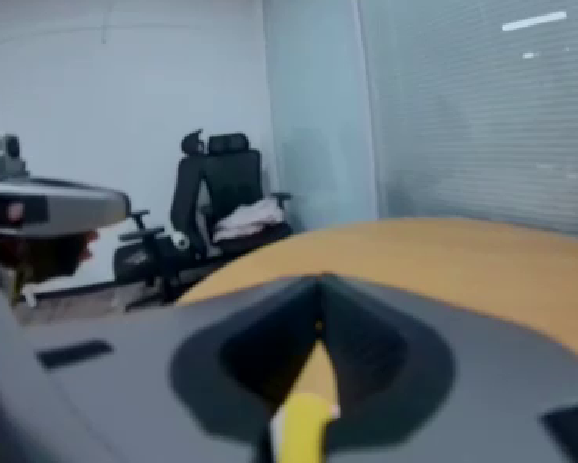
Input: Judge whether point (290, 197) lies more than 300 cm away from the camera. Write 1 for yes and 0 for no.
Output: 0
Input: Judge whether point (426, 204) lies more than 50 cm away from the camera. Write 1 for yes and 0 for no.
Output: 1
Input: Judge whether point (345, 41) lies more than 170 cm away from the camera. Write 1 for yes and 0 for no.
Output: 0
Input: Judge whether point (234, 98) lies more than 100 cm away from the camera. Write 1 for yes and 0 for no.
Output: 1
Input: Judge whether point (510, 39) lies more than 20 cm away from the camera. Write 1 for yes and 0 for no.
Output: 1
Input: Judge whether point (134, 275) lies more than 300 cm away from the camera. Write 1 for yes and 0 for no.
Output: 0
